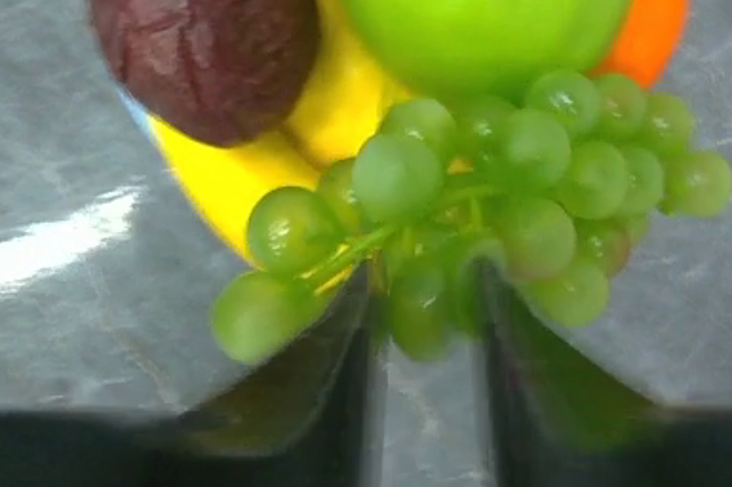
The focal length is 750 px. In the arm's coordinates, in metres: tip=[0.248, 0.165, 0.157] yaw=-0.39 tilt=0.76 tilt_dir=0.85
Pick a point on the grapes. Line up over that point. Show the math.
Grapes: pixel (491, 185)
Where the gripper would land: (430, 280)
Error right in the image ≈ 0.016 m
Error up in the image ≈ 0.017 m
Image right, in the arm's axes = (cos(yaw), sin(yaw)) = (cos(-0.39), sin(-0.39)) = (0.925, -0.380)
Image up, in the arm's axes = (-sin(yaw), cos(yaw)) = (0.380, 0.925)
Move = error right * image right + error up * image up = 0.016 * (0.925, -0.380) + 0.017 * (0.380, 0.925) = (0.021, 0.010) m
New position = tip + move = (0.248, 0.165) + (0.021, 0.010) = (0.269, 0.175) m
Distance to move = sqrt(0.021^2 + 0.010^2) = 0.023 m
Lined up before the move (within 0.02 m)? 0.023 >= 0.02, so no
